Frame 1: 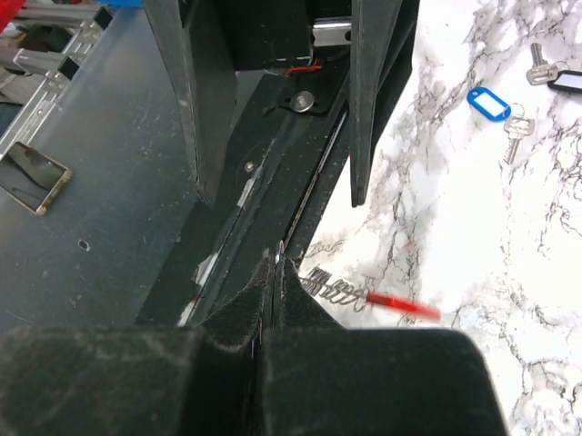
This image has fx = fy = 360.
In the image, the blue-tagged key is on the right.
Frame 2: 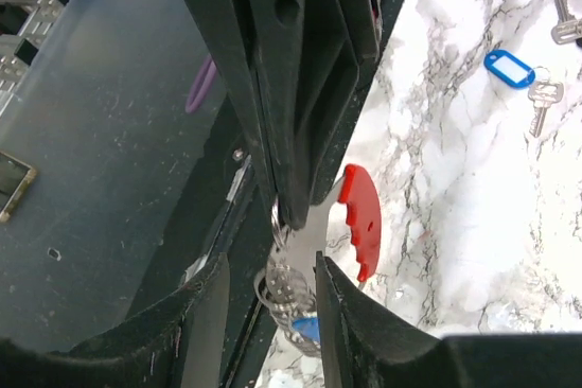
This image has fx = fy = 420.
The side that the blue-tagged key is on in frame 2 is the right.
